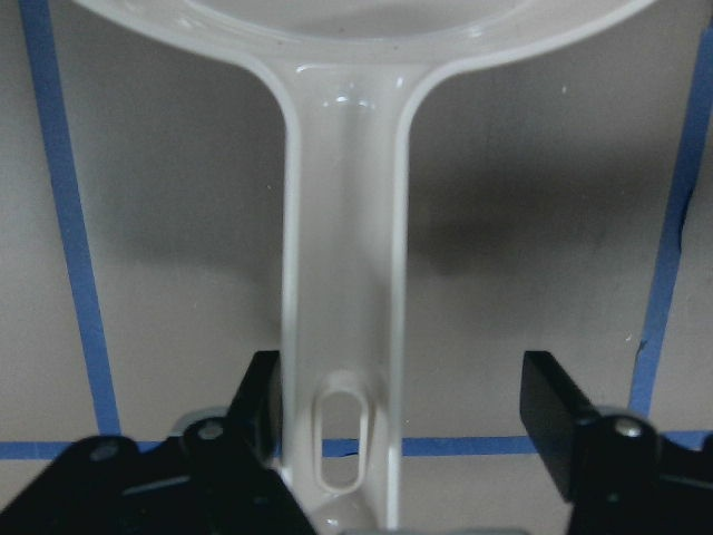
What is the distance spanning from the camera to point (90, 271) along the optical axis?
8.25 inches

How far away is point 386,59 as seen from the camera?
0.178 meters

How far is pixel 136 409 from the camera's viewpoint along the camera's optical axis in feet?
0.731

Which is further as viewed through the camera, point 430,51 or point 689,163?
point 689,163

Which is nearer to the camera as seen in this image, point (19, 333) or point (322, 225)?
point (322, 225)

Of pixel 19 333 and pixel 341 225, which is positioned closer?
pixel 341 225

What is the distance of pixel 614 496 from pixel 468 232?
13.2 centimetres

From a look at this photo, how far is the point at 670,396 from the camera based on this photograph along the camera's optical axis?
23.0cm

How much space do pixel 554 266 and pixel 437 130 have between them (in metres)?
0.075

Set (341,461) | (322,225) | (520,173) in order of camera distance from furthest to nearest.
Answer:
(341,461) > (520,173) > (322,225)

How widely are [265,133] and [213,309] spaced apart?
0.075 metres

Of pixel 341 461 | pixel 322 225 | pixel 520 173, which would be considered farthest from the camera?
pixel 341 461

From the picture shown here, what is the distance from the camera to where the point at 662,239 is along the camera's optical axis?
214mm

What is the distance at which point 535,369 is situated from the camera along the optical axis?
0.137 metres

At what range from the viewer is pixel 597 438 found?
0.338 feet

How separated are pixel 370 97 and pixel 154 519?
137 millimetres

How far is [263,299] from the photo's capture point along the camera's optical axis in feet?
0.703

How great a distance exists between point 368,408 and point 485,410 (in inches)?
3.01

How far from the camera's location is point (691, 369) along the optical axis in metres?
0.227

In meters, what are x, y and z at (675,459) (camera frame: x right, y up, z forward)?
(0.060, -0.037, 0.098)

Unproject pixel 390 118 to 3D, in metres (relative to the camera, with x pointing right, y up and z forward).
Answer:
(0.010, 0.049, 0.172)

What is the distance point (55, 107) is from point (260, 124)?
0.077 metres

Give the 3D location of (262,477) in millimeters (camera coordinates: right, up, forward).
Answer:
(-17, -37, 91)
